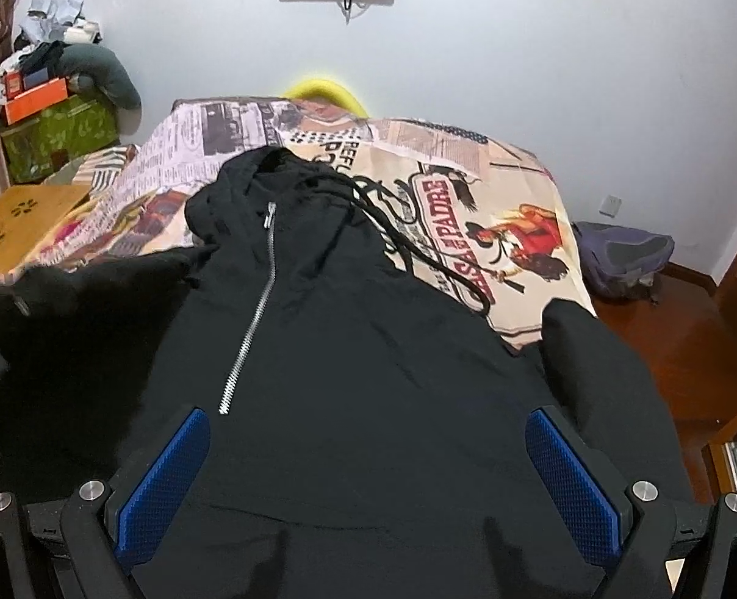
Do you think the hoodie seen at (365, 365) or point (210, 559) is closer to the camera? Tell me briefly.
It's point (210, 559).
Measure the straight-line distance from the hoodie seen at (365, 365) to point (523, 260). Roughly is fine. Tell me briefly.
31 centimeters
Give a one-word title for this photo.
Hoodie
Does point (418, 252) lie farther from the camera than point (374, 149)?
Nope
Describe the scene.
A dark hooded top with a silver zip is spread out over a surface covered by a printed cloth, with two blue-padded gripper fingers in the foreground. Boxes and other items are piled up at the left against a pale wall. On the right, a greyish bag sits on a reddish-brown floor.
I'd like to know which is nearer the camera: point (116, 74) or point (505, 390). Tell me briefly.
Should be point (505, 390).
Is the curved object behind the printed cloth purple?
No, it's yellow.
